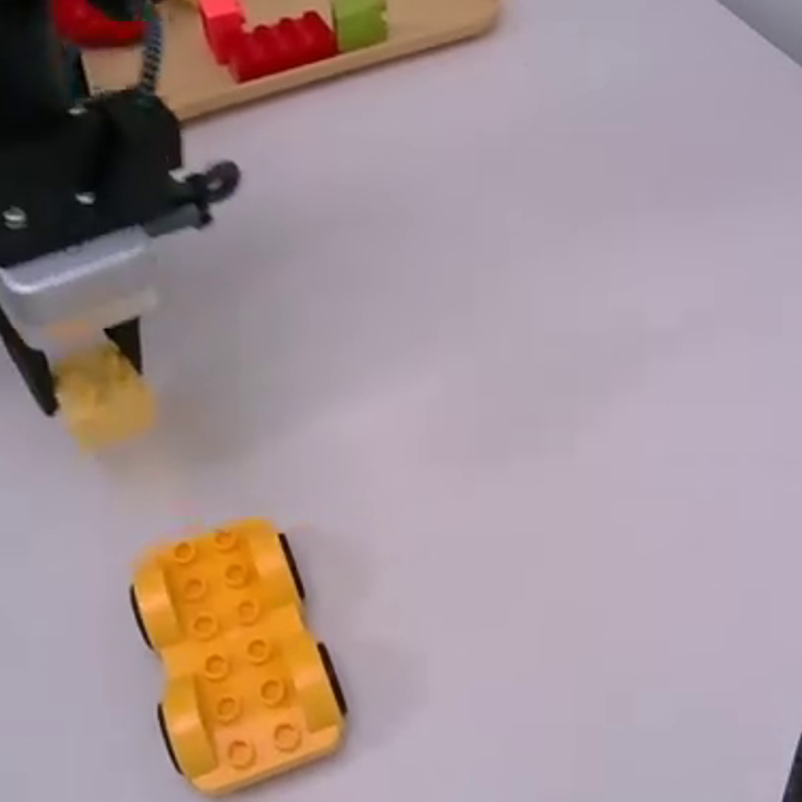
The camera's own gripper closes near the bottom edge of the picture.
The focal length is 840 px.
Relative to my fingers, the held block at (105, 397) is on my left.
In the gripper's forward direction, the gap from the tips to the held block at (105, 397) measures 22.8 cm.
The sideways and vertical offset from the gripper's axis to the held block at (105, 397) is 10.4 cm to the left and 3.9 cm down.
